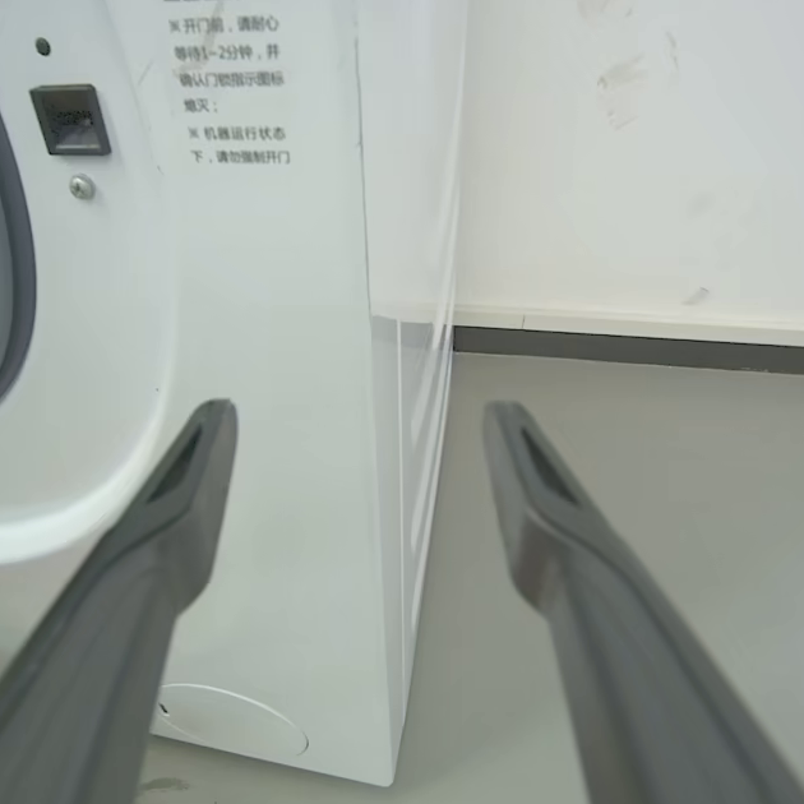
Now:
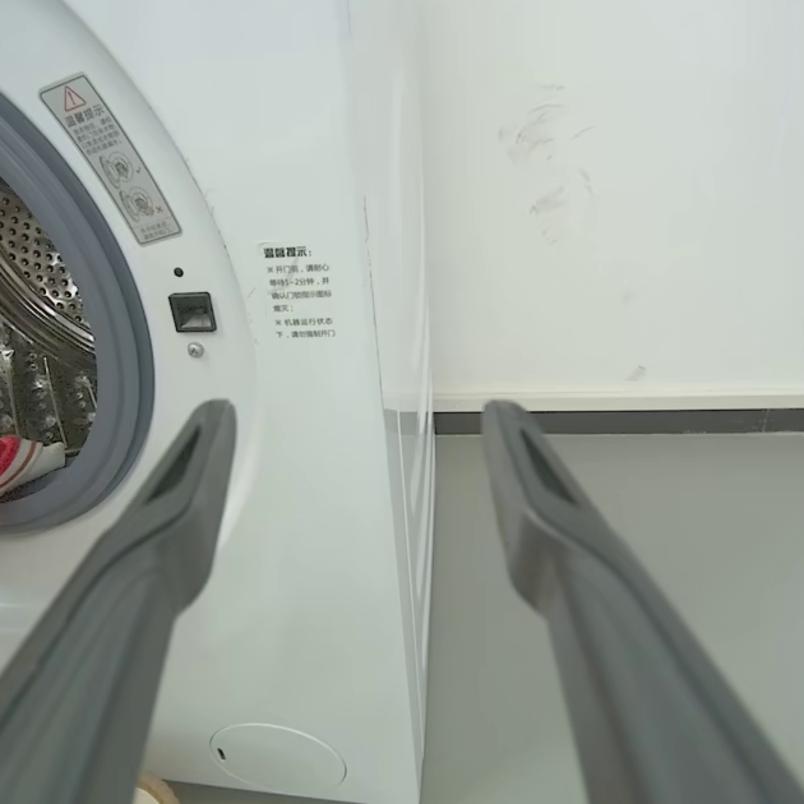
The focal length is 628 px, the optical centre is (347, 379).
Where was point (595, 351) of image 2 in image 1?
[652, 266]
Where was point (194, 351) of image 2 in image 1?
[80, 190]
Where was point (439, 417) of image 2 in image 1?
[461, 332]
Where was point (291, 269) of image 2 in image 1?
[211, 27]
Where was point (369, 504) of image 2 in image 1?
[341, 442]
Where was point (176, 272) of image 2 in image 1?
[40, 47]
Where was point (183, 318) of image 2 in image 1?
[57, 131]
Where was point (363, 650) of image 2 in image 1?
[329, 623]
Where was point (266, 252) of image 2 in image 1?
out of view
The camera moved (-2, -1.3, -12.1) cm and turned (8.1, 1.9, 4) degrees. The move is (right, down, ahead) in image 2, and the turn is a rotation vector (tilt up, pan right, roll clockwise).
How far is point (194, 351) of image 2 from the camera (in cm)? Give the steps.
Same point in image 1: (80, 190)
Lens distortion: small
Without the rotation = (80, 190) rotated by (-8.1, -1.9, -4) degrees = (54, 301)
Disparity in x = 54 − 194 = -140 px
Pixels from centre = 54 − 347 = -293 px
Depth = (focal length × move right − pixels from centre × move ahead) ÷ disparity = (628 × (-2) − (-293) × (-12.1)) ÷ (-140) = (-1256 − 3545.3) ÷ (-140) = -4801.3 ÷ (-140) = 34.3 cm
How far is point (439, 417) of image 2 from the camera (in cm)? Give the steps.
Same point in image 1: (461, 332)
Lens distortion: small
Without the rotation = (461, 332) rotated by (-8.1, -1.9, -4) degrees = (439, 414)
Disparity in y = 414 − 417 = -3 px, too small to triangulate
Estimated depth ≈ 101.9 cm
